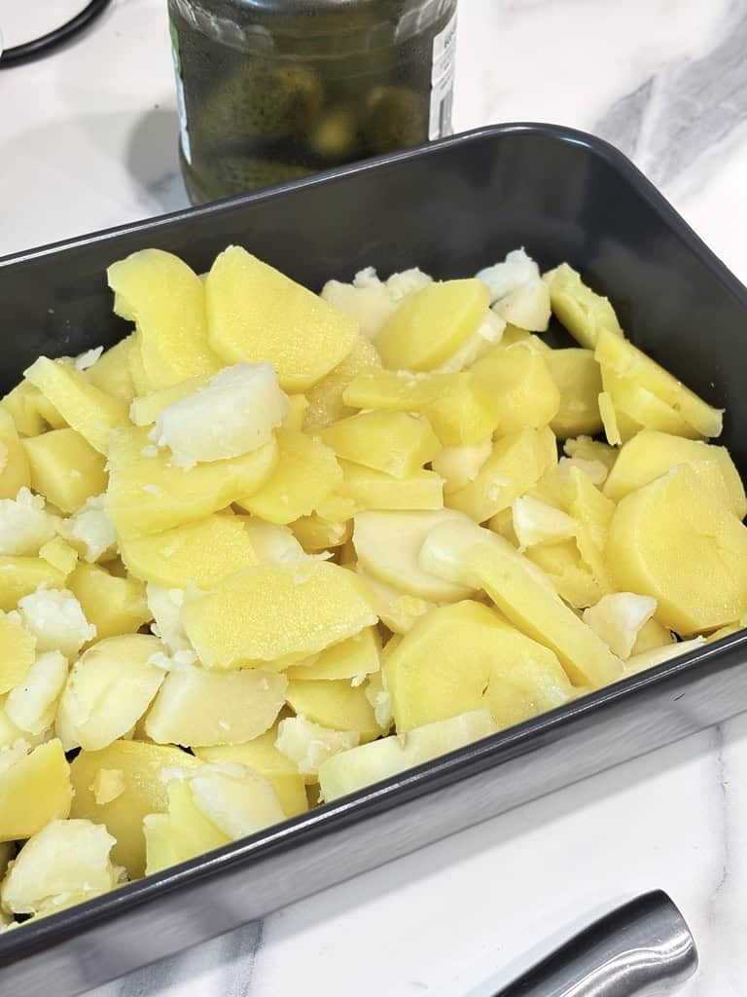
If I'm looking through this camera, how far away is the point at (556,566)?
(1) 46 cm
(2) 27 cm
(1)
the depth at the pale yellow potato at (471,669)?
(1) 43 cm
(2) 21 cm
(3) 87 cm
(1)
I need to know: is the potato slice at (520,596) over 20 cm from the camera?
(1) No
(2) Yes
(2)
Find the distance between the point at (295,204) and the camera.
(1) 77 cm
(2) 51 cm
(2)
What's the length of the vector from the pale yellow potato at (471,669) to the point at (295,204)?
(1) 16 cm
(2) 9 cm
(1)
I want to know how far the point at (457,387) is from the potato slice at (520,596).
(1) 7 cm
(2) 13 cm
(1)
If I drew a straight line from the point at (167,711) to the point at (556,566), how long would it be?
(1) 11 cm
(2) 18 cm
(1)
